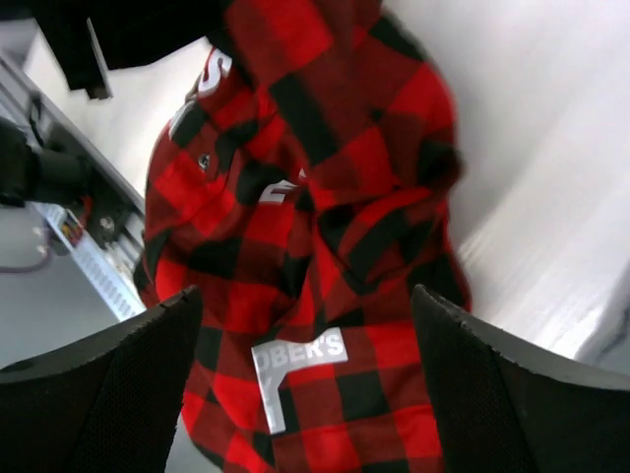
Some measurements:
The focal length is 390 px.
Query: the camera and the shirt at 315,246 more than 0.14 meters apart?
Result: Yes.
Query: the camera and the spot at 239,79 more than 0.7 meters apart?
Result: No.
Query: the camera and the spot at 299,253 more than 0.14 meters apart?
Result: Yes.
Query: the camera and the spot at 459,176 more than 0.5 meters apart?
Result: No.
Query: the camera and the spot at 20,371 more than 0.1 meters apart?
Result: No.
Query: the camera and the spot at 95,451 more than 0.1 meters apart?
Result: No.
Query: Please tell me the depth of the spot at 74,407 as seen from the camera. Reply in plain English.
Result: The camera is 0.069 meters from the spot at 74,407.
